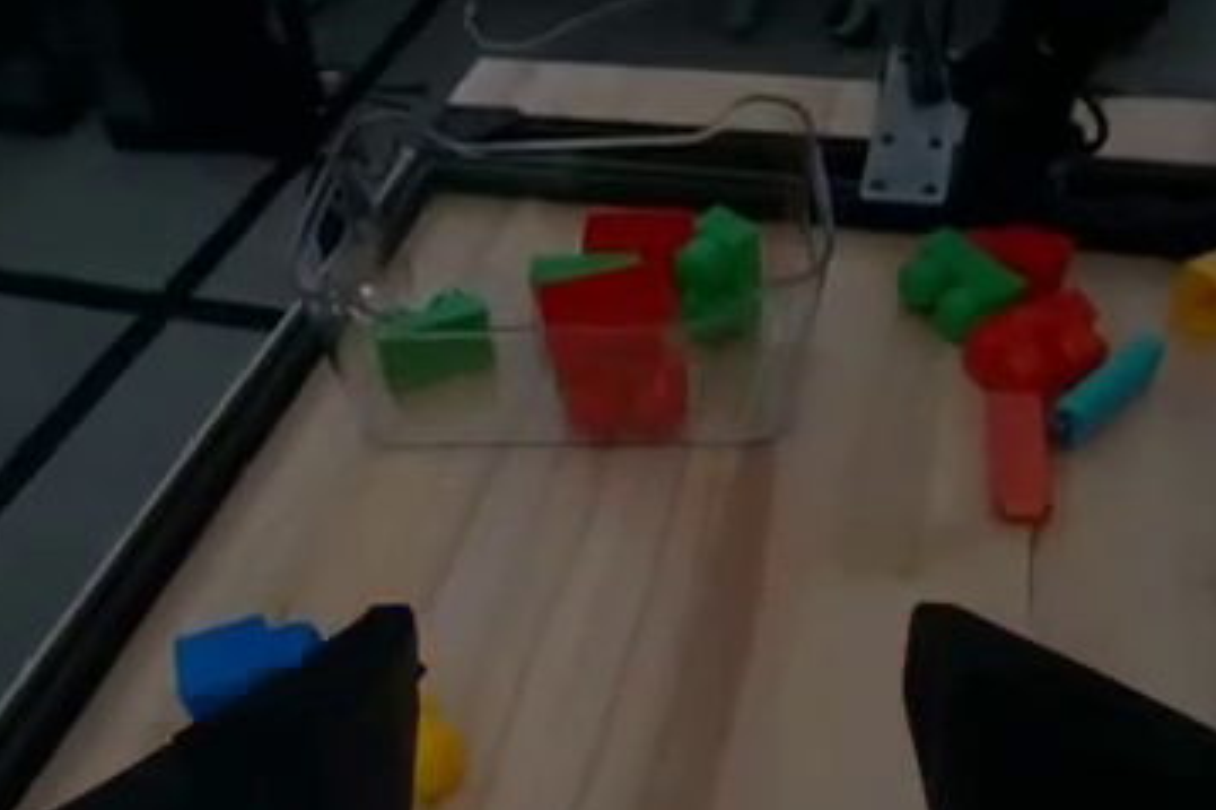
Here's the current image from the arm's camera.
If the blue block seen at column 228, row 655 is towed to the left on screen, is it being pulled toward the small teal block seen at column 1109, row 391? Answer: no
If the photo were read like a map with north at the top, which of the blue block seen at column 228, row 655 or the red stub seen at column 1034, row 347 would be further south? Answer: the blue block
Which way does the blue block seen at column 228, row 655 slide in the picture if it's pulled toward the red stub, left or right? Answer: right
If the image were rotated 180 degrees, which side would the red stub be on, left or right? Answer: left
